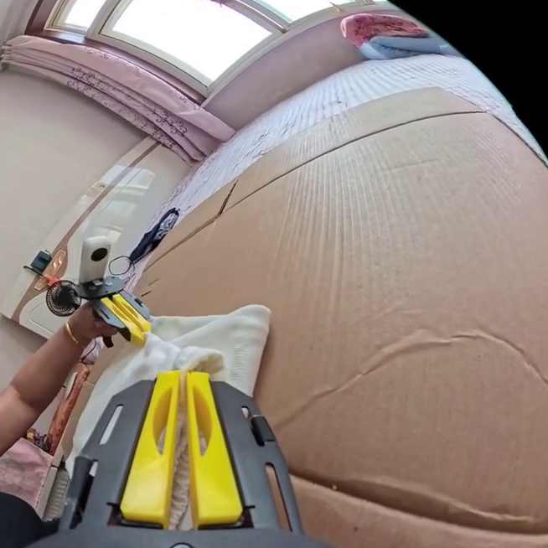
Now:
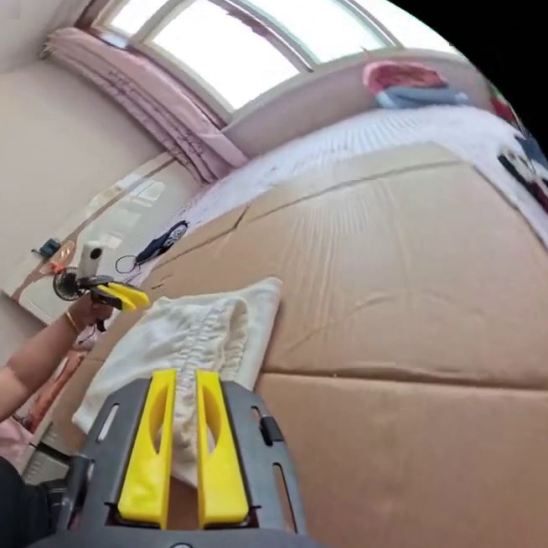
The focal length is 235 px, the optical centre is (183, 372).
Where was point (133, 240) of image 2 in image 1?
[130, 233]
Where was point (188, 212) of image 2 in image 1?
[178, 197]
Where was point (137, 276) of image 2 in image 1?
[131, 279]
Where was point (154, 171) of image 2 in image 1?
[139, 159]
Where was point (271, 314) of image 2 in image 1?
[257, 368]
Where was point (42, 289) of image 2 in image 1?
[40, 305]
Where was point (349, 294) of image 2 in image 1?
[375, 335]
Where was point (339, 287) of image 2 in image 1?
[359, 320]
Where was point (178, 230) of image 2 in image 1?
[168, 220]
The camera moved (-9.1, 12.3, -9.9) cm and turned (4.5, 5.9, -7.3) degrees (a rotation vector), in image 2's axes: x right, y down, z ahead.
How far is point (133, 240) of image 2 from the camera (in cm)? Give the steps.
In image 1: (130, 233)
Lens distortion: too large to triangulate
Depth ≈ 217.9 cm
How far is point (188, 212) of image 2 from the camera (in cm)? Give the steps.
In image 1: (178, 197)
Lens distortion: too large to triangulate
Depth ≈ 203.3 cm
